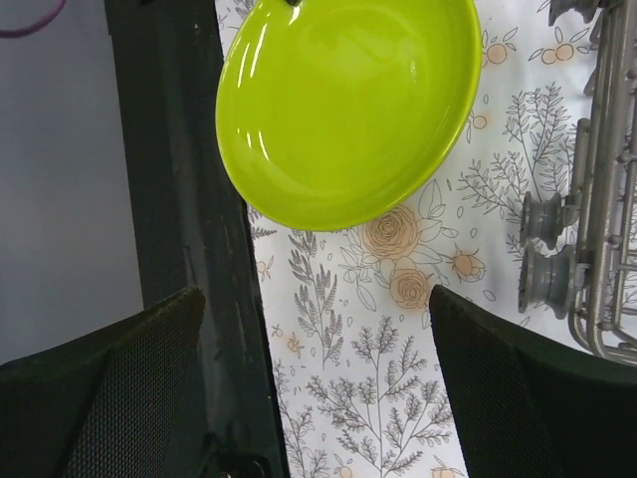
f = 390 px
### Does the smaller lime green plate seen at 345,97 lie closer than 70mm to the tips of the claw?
nope

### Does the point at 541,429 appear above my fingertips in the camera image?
nope

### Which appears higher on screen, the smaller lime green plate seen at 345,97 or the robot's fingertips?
the smaller lime green plate seen at 345,97

